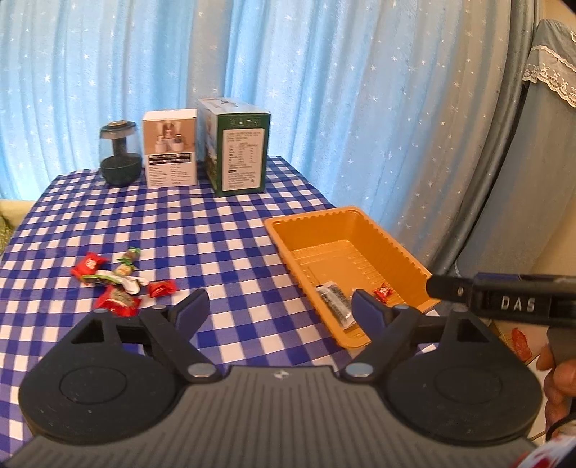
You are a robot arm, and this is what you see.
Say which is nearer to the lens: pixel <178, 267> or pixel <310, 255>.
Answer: pixel <178, 267>
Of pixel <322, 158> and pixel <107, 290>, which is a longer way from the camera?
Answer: pixel <322, 158>
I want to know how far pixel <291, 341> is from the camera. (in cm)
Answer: about 35.2cm
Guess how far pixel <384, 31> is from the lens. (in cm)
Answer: about 69.1cm
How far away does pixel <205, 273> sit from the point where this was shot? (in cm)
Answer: about 43.8cm
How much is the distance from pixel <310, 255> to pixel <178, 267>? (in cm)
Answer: about 24.3cm
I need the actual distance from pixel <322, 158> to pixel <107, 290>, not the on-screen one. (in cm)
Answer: about 85.6cm
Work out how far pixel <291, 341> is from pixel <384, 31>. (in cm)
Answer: about 95.9cm
